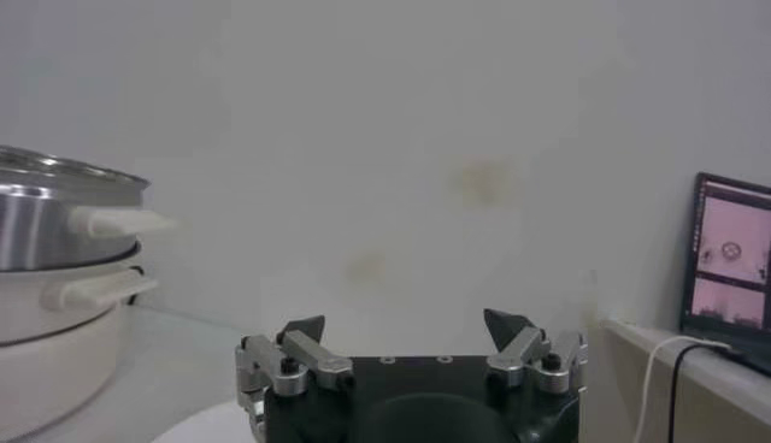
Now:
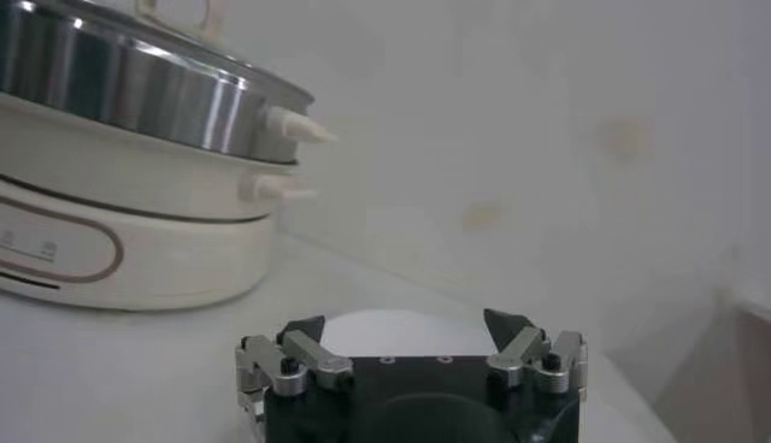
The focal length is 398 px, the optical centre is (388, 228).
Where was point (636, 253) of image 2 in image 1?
[511, 287]
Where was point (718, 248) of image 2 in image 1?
[579, 274]
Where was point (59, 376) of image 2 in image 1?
out of view
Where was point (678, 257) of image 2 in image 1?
[548, 286]
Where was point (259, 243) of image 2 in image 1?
[95, 347]
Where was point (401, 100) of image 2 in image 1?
[271, 163]
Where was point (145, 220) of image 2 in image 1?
out of view
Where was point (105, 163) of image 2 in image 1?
out of view
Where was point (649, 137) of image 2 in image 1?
[506, 180]
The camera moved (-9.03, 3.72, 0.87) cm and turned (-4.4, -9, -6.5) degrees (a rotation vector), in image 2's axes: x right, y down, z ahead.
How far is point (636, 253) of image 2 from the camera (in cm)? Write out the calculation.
In image 1: (511, 287)
Lens distortion: small
Without the rotation = (511, 287) rotated by (4.4, 9, 6.5) degrees = (575, 277)
Disparity in x = 575 − 636 = -61 px
Pixels from centre = 575 − 388 = 187 px
Depth = (focal length × move right − pixels from centre × move ahead) / disparity = (398 × (-9.03) − 187 × 0.87) / (-61) = (-3593.94 − 162.69) / (-61) = -3756.63 / (-61) = 61.6 cm
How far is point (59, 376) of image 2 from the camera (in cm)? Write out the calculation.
In image 1: out of view, so can't triangulate
Estimated depth ≈ 25.0 cm
